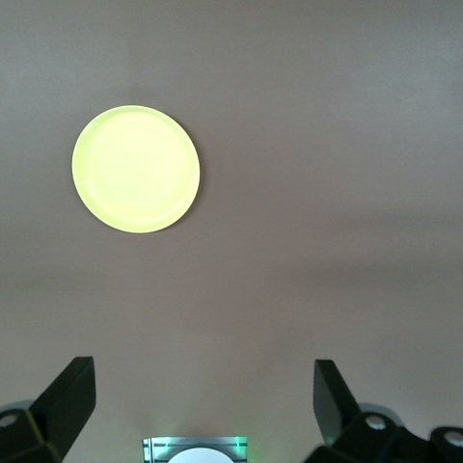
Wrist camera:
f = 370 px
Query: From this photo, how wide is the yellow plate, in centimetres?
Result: About 18.4 cm
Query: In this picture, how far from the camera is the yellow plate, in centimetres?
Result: About 55.4 cm
